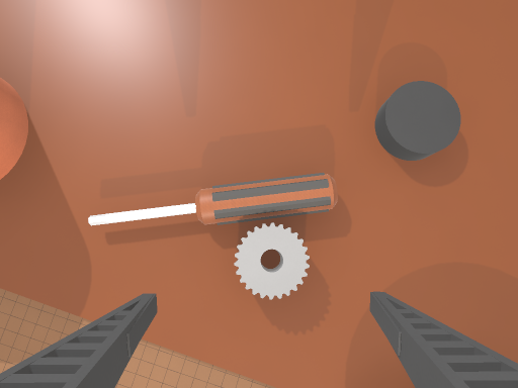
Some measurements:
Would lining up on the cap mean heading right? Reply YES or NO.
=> YES
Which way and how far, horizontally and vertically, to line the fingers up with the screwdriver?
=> About 0.4 inches to the left and 1.3 inches up.
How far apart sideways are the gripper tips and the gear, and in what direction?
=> It's 0.5 inches to the right.
